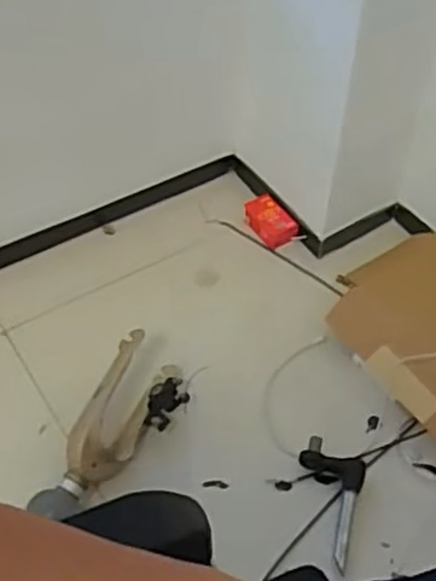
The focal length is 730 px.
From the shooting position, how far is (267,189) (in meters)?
1.482

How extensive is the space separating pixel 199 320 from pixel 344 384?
0.287 metres

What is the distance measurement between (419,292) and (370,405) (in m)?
0.226

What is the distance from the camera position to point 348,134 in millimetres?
1377

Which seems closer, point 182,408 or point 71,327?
point 182,408

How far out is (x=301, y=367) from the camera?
4.172 feet

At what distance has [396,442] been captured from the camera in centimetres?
118.9

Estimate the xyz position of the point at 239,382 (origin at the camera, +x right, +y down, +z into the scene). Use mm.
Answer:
(38, 151, 1240)

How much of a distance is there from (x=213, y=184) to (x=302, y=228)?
0.229 meters

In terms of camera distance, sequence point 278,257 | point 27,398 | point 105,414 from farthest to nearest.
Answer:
point 278,257 → point 27,398 → point 105,414

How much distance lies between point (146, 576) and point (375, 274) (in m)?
1.010

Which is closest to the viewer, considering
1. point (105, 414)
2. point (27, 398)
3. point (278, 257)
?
point (105, 414)

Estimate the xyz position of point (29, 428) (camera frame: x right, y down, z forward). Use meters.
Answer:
(-0.297, 0.216, 1.213)

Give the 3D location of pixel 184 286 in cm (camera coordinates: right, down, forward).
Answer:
(-6.2, -0.8, 139.1)

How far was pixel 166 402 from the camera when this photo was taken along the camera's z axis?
1.182 m

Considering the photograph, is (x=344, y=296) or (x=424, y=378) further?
(x=344, y=296)

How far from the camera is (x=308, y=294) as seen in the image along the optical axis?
1.374 meters

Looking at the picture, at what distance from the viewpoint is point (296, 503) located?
113.8 cm

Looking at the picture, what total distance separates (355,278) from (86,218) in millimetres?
533

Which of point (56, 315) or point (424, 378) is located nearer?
point (424, 378)

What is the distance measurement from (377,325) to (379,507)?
0.302 meters

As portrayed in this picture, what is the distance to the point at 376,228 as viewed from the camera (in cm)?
149.0

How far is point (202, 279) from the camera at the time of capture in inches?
55.30
